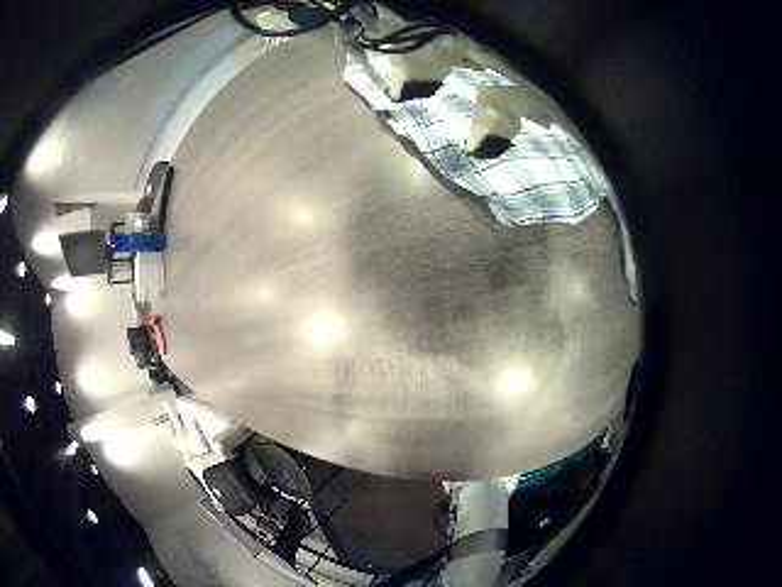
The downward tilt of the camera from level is 80 degrees.
